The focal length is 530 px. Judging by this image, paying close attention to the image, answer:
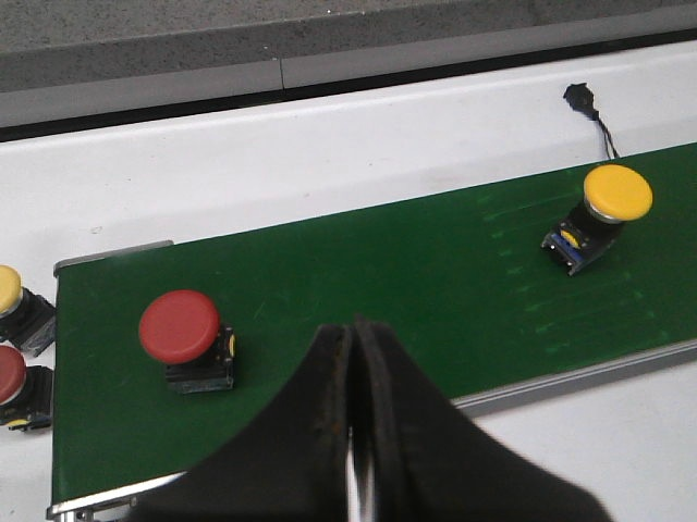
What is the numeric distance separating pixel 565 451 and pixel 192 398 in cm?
25.4

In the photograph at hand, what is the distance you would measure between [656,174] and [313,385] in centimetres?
40.1

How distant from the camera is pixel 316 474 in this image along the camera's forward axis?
63 millimetres

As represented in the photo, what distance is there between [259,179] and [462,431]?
1.405ft

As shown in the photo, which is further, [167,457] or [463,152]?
[463,152]

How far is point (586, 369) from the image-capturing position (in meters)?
0.334

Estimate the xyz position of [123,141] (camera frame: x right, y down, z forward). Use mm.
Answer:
(-211, -89, 502)

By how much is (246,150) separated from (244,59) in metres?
0.081

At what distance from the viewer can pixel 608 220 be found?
328 mm

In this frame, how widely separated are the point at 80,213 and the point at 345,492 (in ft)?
1.499

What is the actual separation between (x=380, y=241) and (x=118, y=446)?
0.203 m

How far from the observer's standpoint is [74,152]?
19.47 inches

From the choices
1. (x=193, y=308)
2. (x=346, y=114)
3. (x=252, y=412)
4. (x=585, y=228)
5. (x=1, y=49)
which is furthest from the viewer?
(x=346, y=114)

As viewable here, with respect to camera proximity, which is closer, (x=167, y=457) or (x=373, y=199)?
(x=167, y=457)

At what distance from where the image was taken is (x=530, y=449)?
0.372m

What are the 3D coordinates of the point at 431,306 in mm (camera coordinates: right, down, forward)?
(54, 46, 350)

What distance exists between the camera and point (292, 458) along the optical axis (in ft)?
0.218

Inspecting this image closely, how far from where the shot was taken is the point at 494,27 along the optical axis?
19.73 inches

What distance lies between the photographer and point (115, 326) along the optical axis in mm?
339

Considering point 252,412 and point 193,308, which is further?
point 252,412

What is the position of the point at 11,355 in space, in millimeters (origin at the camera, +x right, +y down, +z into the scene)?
(-202, 71, 323)

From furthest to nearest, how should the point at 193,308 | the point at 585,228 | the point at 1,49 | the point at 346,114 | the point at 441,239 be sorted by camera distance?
1. the point at 346,114
2. the point at 1,49
3. the point at 441,239
4. the point at 585,228
5. the point at 193,308

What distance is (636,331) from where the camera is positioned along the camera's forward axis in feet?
1.124
